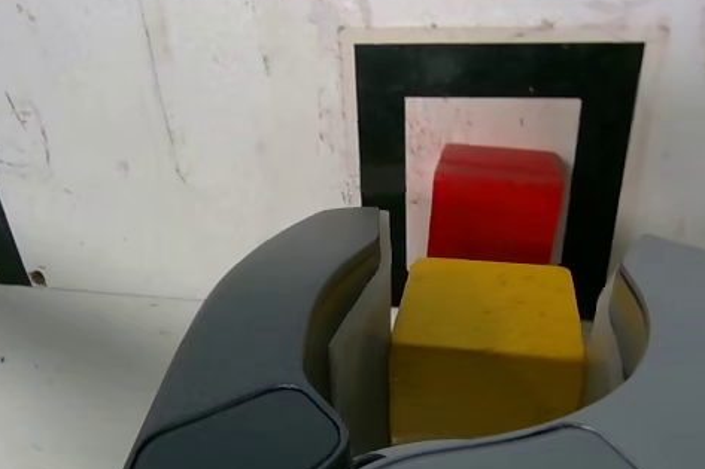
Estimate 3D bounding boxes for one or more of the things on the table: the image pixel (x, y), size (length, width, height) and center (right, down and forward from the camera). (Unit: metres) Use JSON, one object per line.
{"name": "red block", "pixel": [497, 204], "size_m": [0.040, 0.031, 0.038], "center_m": [0.049, -0.013, 0.203]}

